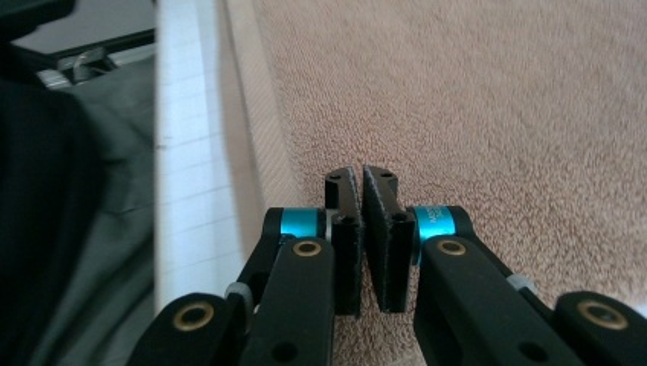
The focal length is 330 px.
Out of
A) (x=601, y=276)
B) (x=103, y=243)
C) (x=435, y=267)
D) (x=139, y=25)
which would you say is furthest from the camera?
(x=139, y=25)

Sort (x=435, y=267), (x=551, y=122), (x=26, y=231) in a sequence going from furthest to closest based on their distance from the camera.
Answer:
1. (x=26, y=231)
2. (x=551, y=122)
3. (x=435, y=267)

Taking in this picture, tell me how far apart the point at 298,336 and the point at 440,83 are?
175mm

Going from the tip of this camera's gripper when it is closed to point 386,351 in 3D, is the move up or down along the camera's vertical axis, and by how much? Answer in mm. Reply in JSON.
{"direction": "down", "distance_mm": 44}

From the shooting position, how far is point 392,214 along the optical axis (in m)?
0.081

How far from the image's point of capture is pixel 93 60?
105.5 centimetres

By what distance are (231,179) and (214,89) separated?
0.245 ft

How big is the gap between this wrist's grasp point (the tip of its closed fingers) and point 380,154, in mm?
62

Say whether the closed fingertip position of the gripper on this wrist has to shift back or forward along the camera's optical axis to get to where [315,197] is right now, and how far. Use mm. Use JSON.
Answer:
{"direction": "forward", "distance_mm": 44}

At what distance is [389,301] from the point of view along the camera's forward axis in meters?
0.084

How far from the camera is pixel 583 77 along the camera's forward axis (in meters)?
0.185

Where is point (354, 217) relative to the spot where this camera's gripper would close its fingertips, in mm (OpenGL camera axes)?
(-1, -2, 30)

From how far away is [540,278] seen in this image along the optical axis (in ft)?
0.381

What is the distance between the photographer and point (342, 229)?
8.0 centimetres

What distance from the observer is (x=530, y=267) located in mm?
120

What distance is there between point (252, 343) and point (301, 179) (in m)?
0.119

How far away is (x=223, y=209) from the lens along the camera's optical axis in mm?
172

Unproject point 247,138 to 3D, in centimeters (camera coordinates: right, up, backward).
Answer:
(-4.4, 2.6, -19.5)

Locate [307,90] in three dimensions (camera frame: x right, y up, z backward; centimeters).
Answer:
(-0.9, 5.3, -19.0)

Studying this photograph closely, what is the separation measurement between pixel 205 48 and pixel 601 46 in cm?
25.8

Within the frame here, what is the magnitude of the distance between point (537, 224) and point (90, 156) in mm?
312

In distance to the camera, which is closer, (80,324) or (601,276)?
(601,276)

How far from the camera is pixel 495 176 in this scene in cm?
15.5

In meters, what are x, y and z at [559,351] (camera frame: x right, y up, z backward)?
(0.032, -0.023, -0.045)

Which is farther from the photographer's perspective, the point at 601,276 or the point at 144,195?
the point at 144,195
